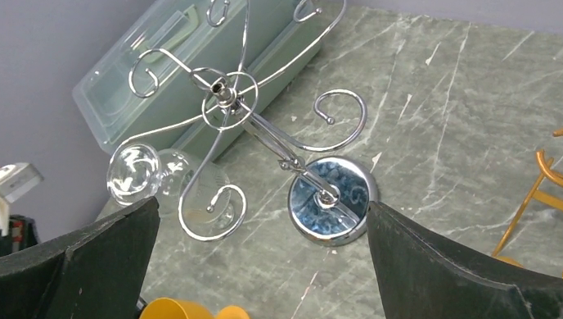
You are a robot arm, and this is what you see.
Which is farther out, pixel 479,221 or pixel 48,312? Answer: pixel 479,221
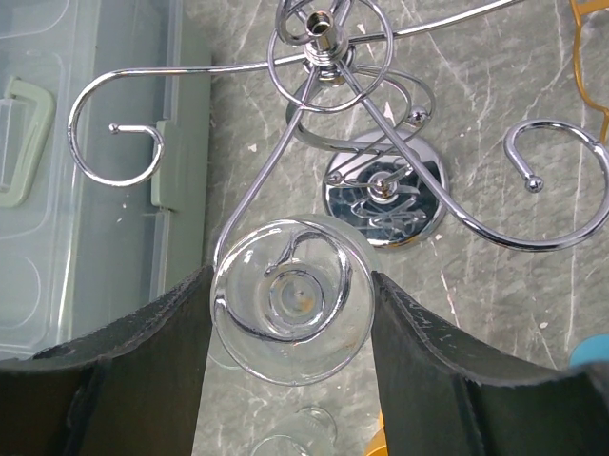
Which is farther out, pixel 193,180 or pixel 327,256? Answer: pixel 193,180
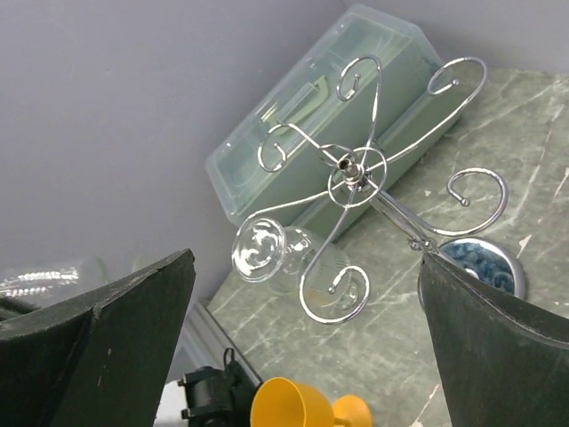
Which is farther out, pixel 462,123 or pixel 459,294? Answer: pixel 462,123
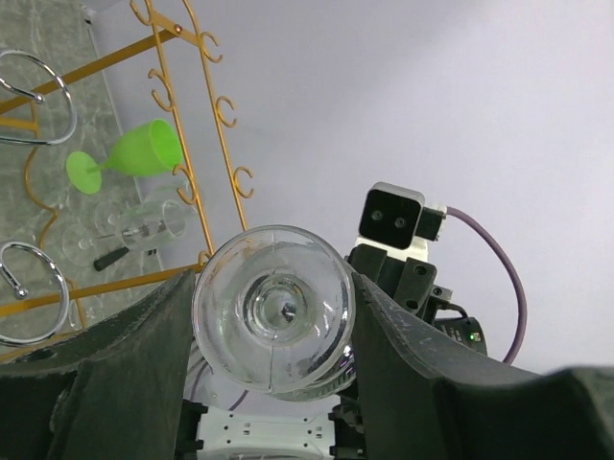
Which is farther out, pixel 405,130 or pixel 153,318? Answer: pixel 405,130
